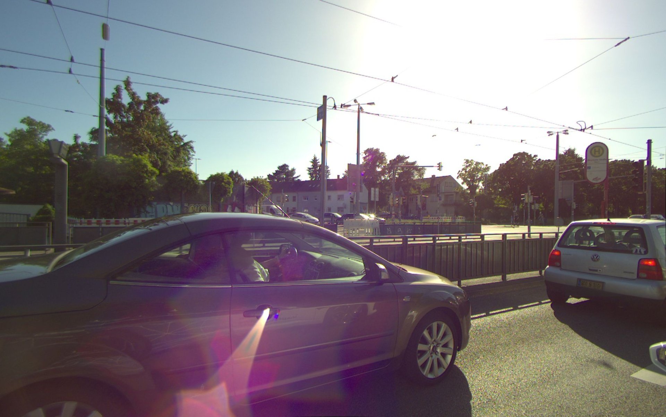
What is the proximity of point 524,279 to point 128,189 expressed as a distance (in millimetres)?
20707

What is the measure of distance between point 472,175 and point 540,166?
13788 mm

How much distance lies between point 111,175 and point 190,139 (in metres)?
31.5

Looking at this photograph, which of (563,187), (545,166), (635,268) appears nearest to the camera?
(635,268)

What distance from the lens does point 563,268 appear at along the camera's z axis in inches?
217

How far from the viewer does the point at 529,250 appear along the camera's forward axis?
7949 mm

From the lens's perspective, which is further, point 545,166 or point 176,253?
point 545,166

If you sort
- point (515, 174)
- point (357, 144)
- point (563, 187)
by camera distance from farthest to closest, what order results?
point (515, 174)
point (563, 187)
point (357, 144)

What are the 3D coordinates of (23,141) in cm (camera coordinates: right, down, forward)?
(-3291, -700, 3600)

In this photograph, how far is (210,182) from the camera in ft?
68.5

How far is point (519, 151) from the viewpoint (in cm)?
6799

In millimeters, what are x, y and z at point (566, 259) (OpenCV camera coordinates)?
(3748, 746, 5541)

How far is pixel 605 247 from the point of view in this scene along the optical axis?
506 centimetres

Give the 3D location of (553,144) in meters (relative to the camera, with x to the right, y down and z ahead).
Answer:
(31.24, -9.12, 48.95)

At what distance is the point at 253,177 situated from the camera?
97.7 ft

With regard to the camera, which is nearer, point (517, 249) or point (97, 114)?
point (517, 249)

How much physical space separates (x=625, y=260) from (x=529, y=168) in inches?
2729

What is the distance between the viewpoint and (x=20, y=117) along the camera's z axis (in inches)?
1414

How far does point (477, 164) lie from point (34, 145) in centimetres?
7248

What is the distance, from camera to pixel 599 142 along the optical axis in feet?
33.2

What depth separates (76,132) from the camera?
75.3 ft

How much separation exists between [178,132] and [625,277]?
50.0 meters

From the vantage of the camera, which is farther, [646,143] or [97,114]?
[97,114]
